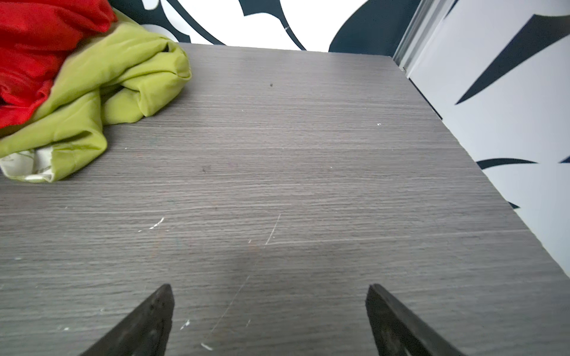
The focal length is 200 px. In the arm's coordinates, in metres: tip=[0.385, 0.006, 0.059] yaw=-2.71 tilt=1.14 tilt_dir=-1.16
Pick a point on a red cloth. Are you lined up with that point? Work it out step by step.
Red cloth: at (44, 27)
Where the gripper would land if lowered straight down: (267, 309)
Gap right in the image ≈ -0.213 m
Gap up in the image ≈ 0.206 m
Image right, in the arm's axes = (cos(yaw), sin(yaw)) = (cos(-2.71), sin(-2.71)) = (-0.908, -0.418)
Image up, in the arm's axes = (-sin(yaw), cos(yaw)) = (0.418, -0.908)
Move = gap right × image right + gap up × image up = -0.213 × (-0.908, -0.418) + 0.206 × (0.418, -0.908) = (0.280, -0.098) m
New position = tip + move = (0.385, 0.006) + (0.280, -0.098) = (0.665, -0.092) m
Distance to move = √(0.280² + (-0.098)²) = 0.297 m
Lined up (within 0.02 m)? 0.297 ≥ 0.02, so no
